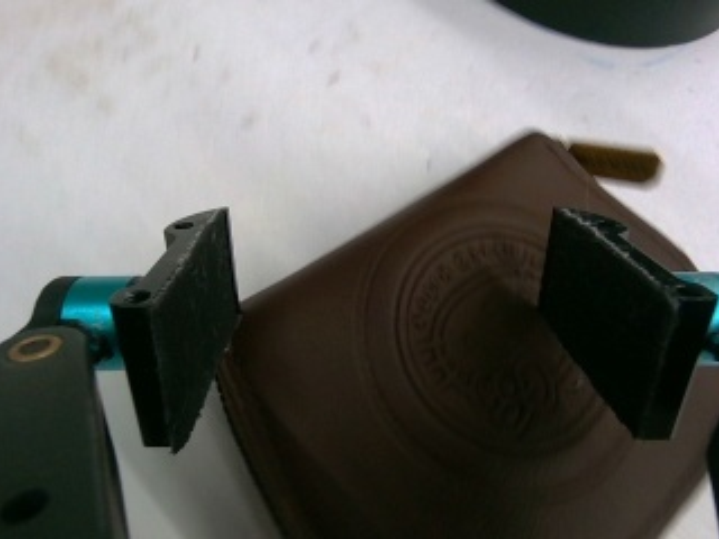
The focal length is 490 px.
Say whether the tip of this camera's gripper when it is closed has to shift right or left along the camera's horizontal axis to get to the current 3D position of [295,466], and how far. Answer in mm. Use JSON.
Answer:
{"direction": "left", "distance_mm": 19}

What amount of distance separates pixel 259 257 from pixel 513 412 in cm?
7.3

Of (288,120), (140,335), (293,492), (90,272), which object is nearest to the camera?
(140,335)

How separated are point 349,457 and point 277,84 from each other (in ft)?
0.378

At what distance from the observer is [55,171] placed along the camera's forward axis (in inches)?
5.21

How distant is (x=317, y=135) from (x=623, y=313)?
0.099 metres

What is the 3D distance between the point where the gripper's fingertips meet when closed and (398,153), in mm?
57

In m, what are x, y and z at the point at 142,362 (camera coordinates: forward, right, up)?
(0.069, -0.031, -0.013)

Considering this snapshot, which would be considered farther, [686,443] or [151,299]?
[686,443]

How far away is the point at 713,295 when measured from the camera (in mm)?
73

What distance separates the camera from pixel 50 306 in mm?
78

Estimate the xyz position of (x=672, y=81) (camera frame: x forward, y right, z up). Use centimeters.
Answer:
(18.0, 11.5, 6.9)

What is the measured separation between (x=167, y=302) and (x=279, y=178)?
0.076 m

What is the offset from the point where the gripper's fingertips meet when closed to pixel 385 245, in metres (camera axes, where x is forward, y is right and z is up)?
(0.002, -0.001, 0.012)

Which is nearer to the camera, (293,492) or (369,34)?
(293,492)

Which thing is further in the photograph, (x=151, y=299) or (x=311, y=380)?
(x=311, y=380)

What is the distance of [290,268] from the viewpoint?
0.431 ft

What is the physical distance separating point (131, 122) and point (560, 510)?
148mm

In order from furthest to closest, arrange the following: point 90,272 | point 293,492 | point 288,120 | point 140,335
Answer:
point 288,120, point 90,272, point 293,492, point 140,335

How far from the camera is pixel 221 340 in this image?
93mm

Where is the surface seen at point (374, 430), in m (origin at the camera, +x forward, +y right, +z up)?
(0.097, 0.003, -0.032)

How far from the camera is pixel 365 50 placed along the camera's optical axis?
165 millimetres

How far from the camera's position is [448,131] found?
0.156 meters

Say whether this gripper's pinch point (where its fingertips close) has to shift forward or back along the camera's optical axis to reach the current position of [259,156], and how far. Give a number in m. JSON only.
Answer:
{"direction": "forward", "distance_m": 0.031}

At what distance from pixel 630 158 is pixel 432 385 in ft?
0.374

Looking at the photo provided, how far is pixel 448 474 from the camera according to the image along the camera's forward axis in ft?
0.314

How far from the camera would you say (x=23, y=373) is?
6.2cm
